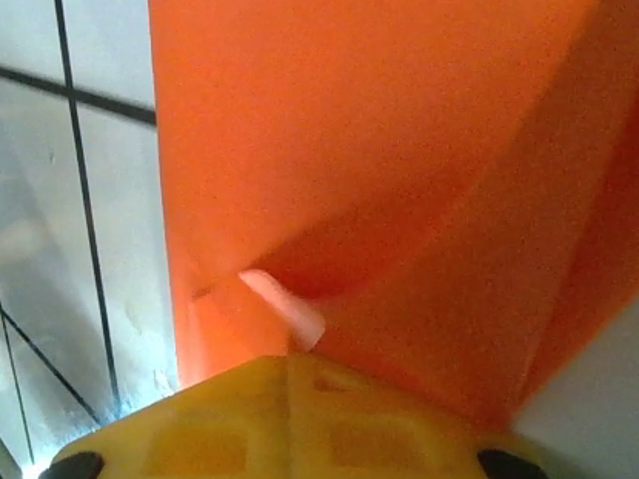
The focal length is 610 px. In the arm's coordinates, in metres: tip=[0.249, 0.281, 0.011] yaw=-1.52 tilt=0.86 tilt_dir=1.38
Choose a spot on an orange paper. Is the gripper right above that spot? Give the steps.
Orange paper: pixel (464, 140)
Going straight down, the gripper lands at: (301, 378)
Error right in the picture ~ 0.027 m
Error up in the picture ~ 0.043 m
Picture right, in the arm's axes = (cos(yaw), sin(yaw)) = (cos(-1.52), sin(-1.52)) = (0.051, -0.999)
Picture up, in the arm's axes = (-sin(yaw), cos(yaw)) = (0.999, 0.051)
Move = error right * picture right + error up * picture up = 0.027 * (0.051, -0.999) + 0.043 * (0.999, 0.051) = (0.044, -0.025) m
Target = tip + move = (0.249, 0.281) + (0.044, -0.025) = (0.293, 0.256) m
Length of the move = sqrt(0.044**2 + (-0.025)**2) = 0.051 m
Lined up (within 0.02 m)? 0.051 >= 0.02, so no
